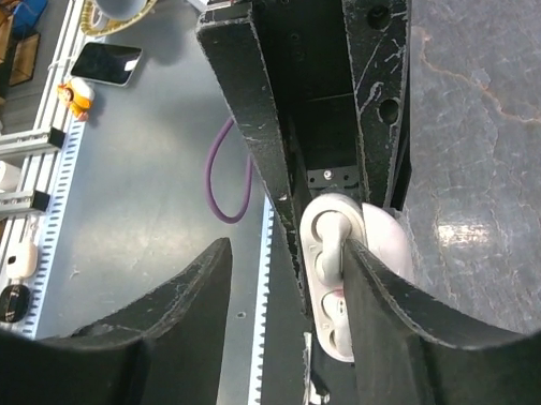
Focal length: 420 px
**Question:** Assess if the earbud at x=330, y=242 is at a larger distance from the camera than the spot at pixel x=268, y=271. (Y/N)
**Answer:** N

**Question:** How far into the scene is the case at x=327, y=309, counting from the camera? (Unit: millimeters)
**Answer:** ~159 millimeters

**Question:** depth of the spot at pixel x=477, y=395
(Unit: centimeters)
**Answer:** ~5.1 centimeters

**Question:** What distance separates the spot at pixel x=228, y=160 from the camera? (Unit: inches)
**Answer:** ~21.7 inches

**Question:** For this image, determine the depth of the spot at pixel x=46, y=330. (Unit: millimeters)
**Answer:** ~594 millimeters

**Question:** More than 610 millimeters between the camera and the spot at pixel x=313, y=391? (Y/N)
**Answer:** N

